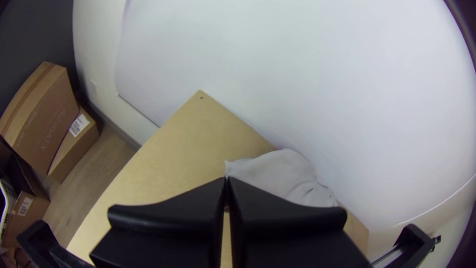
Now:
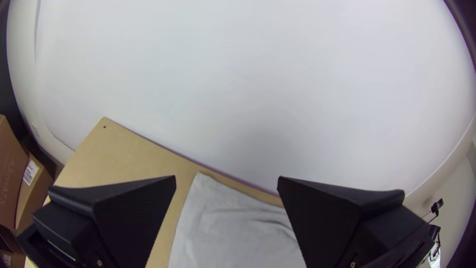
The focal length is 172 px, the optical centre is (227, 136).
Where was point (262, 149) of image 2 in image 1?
[315, 139]
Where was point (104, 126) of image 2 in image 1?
[201, 97]
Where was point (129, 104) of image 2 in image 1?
[229, 86]
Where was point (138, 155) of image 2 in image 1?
[228, 124]
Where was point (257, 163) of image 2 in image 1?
[308, 149]
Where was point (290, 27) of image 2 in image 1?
[351, 67]
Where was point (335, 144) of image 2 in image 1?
[363, 148]
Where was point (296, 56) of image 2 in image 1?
[350, 85]
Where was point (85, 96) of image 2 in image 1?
[185, 70]
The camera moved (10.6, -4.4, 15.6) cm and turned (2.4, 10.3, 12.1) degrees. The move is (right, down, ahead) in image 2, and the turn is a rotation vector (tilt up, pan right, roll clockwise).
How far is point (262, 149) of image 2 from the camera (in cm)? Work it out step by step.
Match in image 1: (315, 139)
Lens distortion: too large to triangulate
Depth ≈ 37.3 cm
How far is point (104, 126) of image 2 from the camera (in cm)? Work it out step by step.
Match in image 1: (201, 97)
Lens distortion: too large to triangulate
Depth ≈ 33.2 cm
